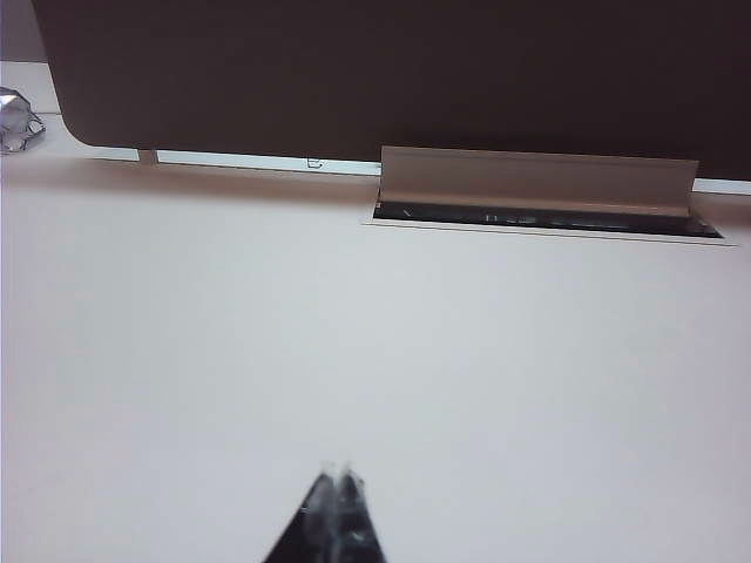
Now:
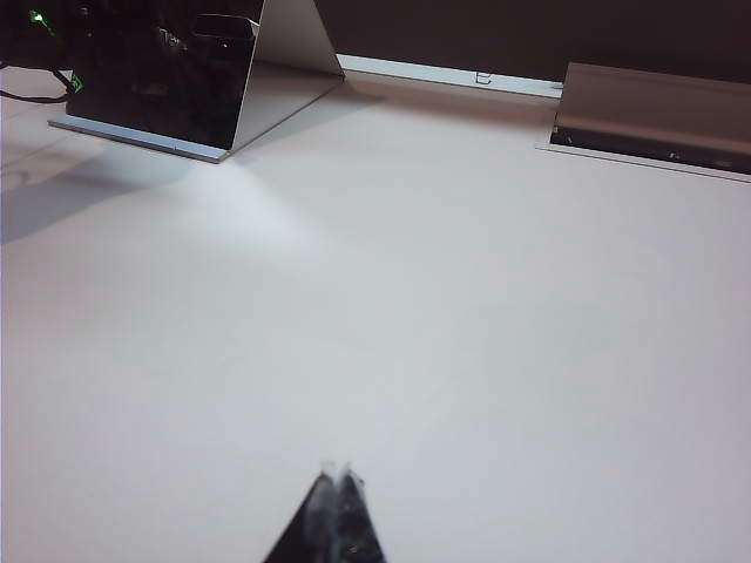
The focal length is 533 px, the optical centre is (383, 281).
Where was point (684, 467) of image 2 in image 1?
[486, 501]
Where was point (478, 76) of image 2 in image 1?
[309, 162]
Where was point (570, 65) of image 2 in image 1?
[383, 147]
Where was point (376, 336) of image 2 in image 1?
[202, 431]
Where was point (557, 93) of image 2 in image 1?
[380, 171]
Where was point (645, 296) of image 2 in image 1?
[454, 348]
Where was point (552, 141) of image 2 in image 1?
[375, 216]
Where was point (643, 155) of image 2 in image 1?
[453, 220]
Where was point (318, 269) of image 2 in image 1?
[144, 371]
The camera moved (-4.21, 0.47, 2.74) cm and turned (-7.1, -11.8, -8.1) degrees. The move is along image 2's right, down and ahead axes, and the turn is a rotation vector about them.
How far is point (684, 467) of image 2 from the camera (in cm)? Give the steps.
Match in image 1: (486, 501)
Lens distortion: small
Without the rotation = (486, 501) rotated by (7.1, 11.8, 8.1) degrees = (570, 457)
Parallax in x = 570 − 684 = -114 px
Pixels from centre = 570 − 383 = 187 px
Depth = (focal length × move right − pixels from centre × move ahead) ÷ parallax = (533 × (-4.21) − 187 × 2.74) ÷ (-114) = (-2243.93 − 512.38) ÷ (-114) = -2756.31 ÷ (-114) = 24.2 cm
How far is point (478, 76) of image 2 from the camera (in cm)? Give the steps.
Match in image 1: (309, 162)
Lens distortion: small
Without the rotation = (309, 162) rotated by (7.1, 11.8, 8.1) degrees = (441, 89)
Parallax in x = 441 − 478 = -37 px
Pixels from centre = 441 − 383 = 58 px
Depth = (focal length × move right − pixels from centre × move ahead) ÷ parallax = (533 × (-4.21) − 58 × 2.74) ÷ (-37) = (-2243.93 − 158.92) ÷ (-37) = -2402.85 ÷ (-37) = 64.9 cm
